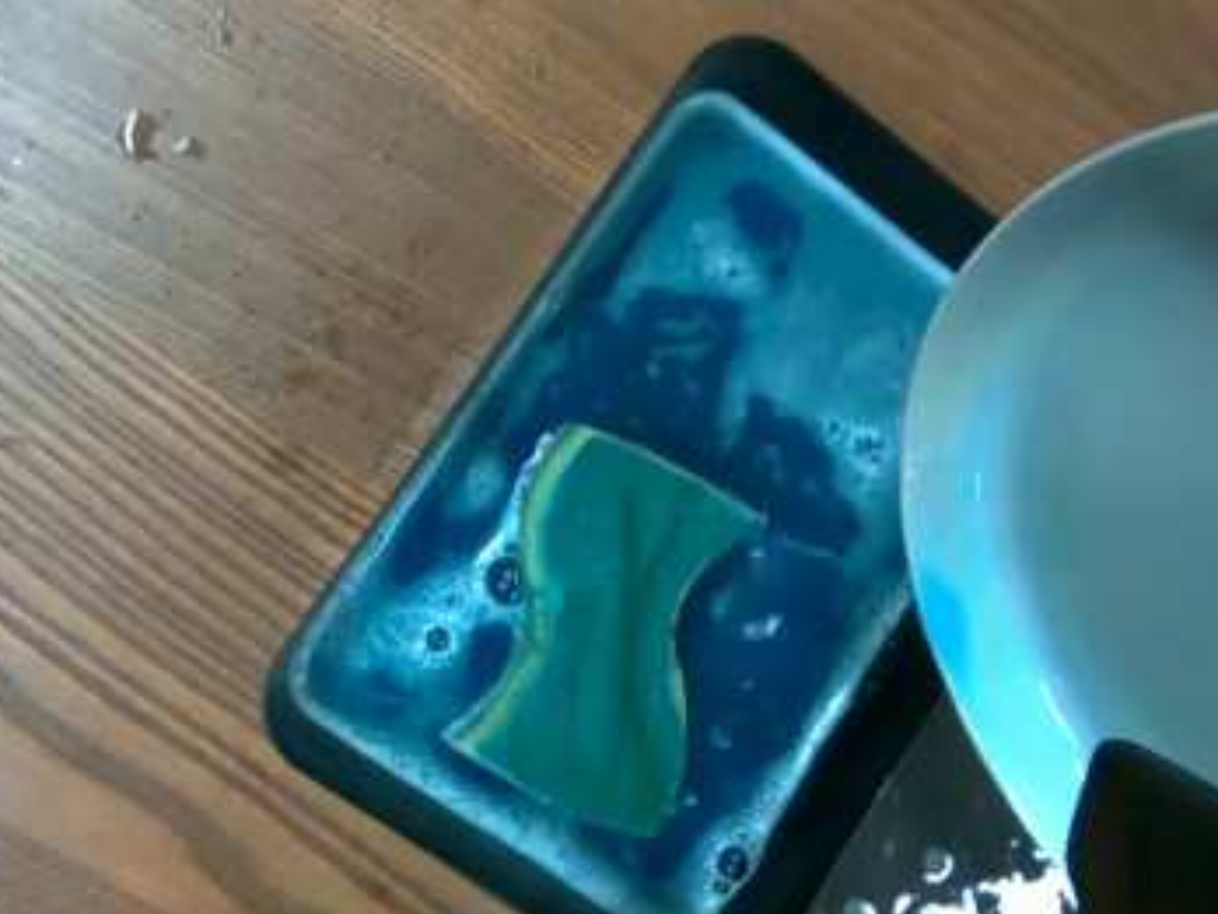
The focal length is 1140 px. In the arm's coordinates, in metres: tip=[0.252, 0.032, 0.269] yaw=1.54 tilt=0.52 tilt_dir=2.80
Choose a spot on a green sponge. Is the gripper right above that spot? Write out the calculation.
Green sponge: at (607, 632)
Going straight down, the gripper lands at: (358, 537)
Error right in the image ≈ 0.081 m
Error up in the image ≈ -0.031 m
Image right, in the arm's axes = (cos(yaw), sin(yaw)) = (cos(1.54), sin(1.54)) = (0.031, 1.000)
Image up, in the arm's axes = (-sin(yaw), cos(yaw)) = (-1.000, 0.031)
Move = error right * image right + error up * image up = 0.081 * (0.031, 1.000) + (-0.031) * (-1.000, 0.031) = (0.034, 0.080) m
New position = tip + move = (0.252, 0.032) + (0.034, 0.080) = (0.286, 0.112) m
Distance to move = sqrt(0.034^2 + 0.080^2) = 0.087 m
Lined up (within 0.02 m)? 0.087 >= 0.02, so no
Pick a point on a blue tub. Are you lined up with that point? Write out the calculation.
Blue tub: at (439, 527)
Going straight down, the gripper lands at: (358, 537)
Error right in the image ≈ 0.026 m
Error up in the image ≈ 0.003 m
Image right, in the arm's axes = (cos(yaw), sin(yaw)) = (cos(1.54), sin(1.54)) = (0.031, 1.000)
Image up, in the arm's axes = (-sin(yaw), cos(yaw)) = (-1.000, 0.031)
Move = error right * image right + error up * image up = 0.026 * (0.031, 1.000) + 0.003 * (-1.000, 0.031) = (-0.002, 0.026) m
New position = tip + move = (0.252, 0.032) + (-0.002, 0.026) = (0.250, 0.058) m
Distance to move = sqrt((-0.002)^2 + 0.026^2) = 0.026 m
Lined up (within 0.02 m)? 0.026 >= 0.02, so no
